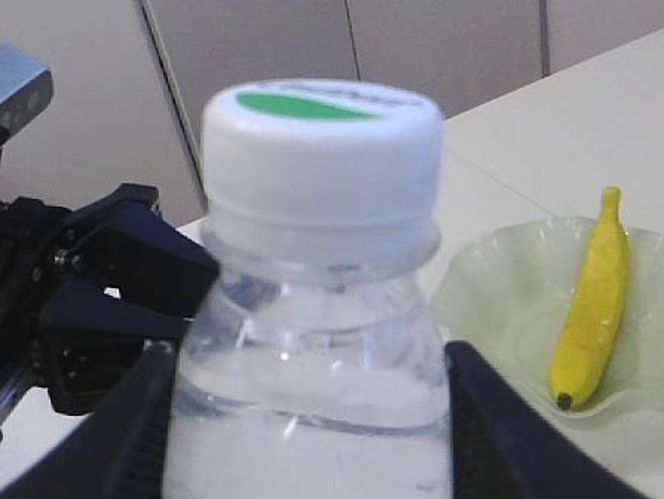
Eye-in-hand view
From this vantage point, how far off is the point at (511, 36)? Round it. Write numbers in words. One hundred seventy-two centimetres
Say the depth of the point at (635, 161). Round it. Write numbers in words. Eighty-two centimetres
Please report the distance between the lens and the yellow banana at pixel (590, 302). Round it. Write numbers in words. Sixty centimetres
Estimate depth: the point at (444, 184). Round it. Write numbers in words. Eighty-five centimetres
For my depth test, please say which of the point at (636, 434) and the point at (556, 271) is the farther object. The point at (556, 271)
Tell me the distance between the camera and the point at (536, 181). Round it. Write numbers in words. Eighty-two centimetres
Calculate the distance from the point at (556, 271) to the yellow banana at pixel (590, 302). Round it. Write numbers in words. Six centimetres
